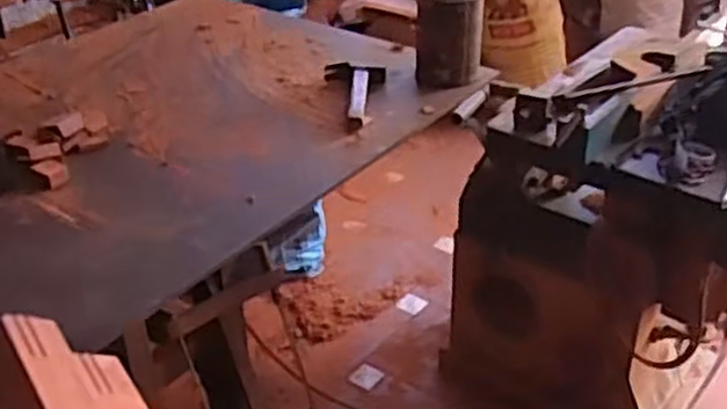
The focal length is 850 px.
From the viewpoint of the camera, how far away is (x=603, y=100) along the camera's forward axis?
1.440 meters

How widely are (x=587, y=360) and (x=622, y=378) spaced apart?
3.28 inches

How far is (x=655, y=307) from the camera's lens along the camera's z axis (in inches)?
67.89

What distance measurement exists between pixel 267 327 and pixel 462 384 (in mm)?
494

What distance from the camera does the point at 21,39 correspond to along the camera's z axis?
2.597 meters

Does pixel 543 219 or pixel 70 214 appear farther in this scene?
pixel 543 219

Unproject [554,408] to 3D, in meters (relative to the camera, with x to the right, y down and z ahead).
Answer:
(0.436, 0.466, 1.930)

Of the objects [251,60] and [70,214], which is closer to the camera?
[70,214]

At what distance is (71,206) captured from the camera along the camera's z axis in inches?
50.57

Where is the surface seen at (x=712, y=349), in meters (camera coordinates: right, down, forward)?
(0.839, 0.349, 2.023)

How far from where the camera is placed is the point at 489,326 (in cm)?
197.7

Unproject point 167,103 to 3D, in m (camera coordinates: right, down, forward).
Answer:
(-0.358, -0.185, 1.563)

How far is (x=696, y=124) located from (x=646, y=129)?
3.33 inches

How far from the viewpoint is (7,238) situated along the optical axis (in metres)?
1.199

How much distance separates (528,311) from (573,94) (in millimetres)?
536

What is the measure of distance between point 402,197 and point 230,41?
2.934ft

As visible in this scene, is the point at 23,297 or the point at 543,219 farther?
the point at 543,219

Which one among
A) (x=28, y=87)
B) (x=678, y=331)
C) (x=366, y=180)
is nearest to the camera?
(x=28, y=87)

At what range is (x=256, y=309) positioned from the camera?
6.829 feet

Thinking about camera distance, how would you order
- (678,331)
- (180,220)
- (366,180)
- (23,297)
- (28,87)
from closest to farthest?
(23,297), (180,220), (28,87), (678,331), (366,180)

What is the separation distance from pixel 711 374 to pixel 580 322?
0.416 m

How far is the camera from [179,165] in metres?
1.377

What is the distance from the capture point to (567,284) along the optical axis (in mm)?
1841
